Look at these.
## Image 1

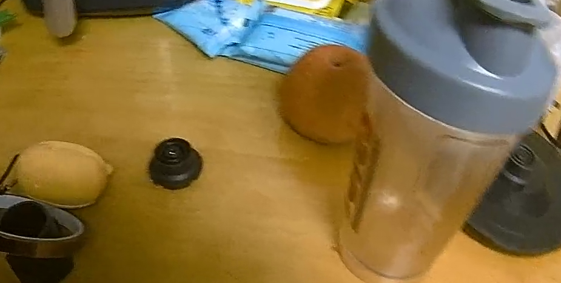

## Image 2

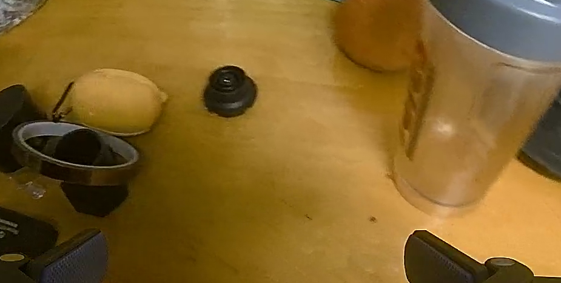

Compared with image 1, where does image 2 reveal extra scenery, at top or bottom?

bottom

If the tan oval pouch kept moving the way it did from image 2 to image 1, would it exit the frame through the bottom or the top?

the bottom

